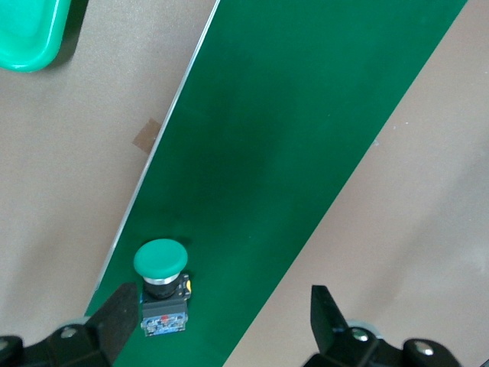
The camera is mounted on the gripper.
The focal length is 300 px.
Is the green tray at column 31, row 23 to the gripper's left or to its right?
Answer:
left
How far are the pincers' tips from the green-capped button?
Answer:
approximately 7.3 cm
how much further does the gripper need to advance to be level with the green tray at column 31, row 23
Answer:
approximately 7.0 cm
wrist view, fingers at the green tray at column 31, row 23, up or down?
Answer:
up
